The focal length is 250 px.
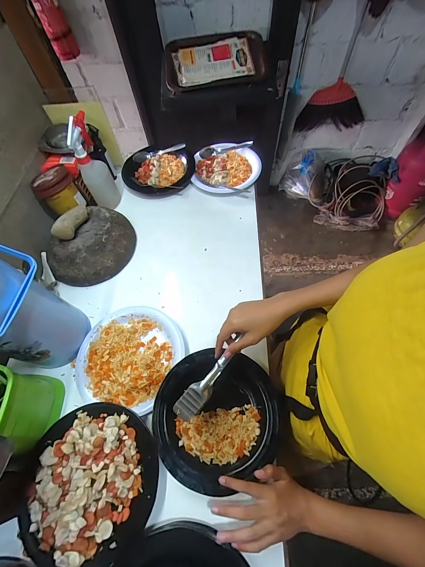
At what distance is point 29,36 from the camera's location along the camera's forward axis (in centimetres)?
53.3

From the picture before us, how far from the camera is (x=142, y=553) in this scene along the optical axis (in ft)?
1.199

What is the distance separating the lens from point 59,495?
0.394m

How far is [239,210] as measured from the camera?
0.696m

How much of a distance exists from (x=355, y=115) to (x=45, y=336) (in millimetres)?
1720

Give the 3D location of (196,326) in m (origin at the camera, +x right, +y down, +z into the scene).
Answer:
(-0.035, 0.096, 0.555)

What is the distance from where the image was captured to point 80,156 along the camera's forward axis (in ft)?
1.937

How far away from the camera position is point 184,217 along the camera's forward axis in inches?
27.31

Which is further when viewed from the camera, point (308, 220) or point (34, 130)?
point (308, 220)

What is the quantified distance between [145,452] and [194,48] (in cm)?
130.5

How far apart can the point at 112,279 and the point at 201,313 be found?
0.795 ft

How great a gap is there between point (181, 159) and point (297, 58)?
88.6cm

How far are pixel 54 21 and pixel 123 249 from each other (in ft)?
3.776

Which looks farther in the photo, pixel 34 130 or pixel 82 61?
pixel 82 61

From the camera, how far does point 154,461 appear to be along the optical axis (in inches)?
16.56

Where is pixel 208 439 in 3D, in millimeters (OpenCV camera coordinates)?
(-6, 277, 438)

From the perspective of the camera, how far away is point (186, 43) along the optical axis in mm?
941

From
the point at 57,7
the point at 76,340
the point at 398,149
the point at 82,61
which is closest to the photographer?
the point at 76,340

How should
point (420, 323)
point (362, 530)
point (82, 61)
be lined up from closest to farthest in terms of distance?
point (420, 323)
point (362, 530)
point (82, 61)

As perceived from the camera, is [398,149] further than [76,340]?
Yes

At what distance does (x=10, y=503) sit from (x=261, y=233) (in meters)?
1.619

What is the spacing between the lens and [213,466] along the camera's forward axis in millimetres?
418

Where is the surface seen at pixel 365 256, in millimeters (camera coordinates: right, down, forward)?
(975, -174, 1583)
